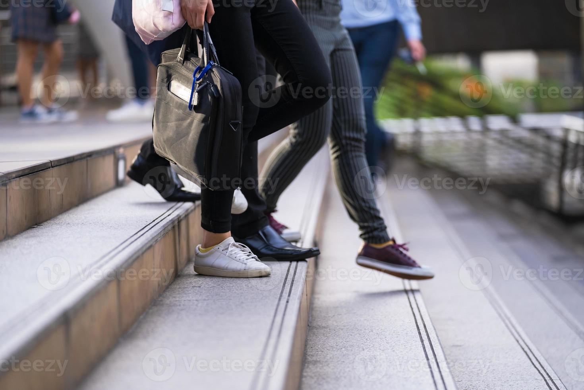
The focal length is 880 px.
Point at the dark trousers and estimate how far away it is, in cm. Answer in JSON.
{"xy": [374, 74], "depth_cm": 456.4}
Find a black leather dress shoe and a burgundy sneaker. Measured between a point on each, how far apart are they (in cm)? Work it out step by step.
Black leather dress shoe: pixel (275, 246), depth ≈ 299.9 cm
Burgundy sneaker: pixel (392, 261), depth ≈ 319.2 cm
Difference across the image ≈ 42.3 cm
Depth difference = 319.2 - 299.9 = 19.3 cm
Straight-line distance = √(difference across the image² + depth difference²) = √(42.3² + 19.3²) = 46.5 cm
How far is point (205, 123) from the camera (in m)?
2.496
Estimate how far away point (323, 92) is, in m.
2.782
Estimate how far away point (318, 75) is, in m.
2.747
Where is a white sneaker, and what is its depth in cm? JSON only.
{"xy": [229, 261], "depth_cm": 274.1}
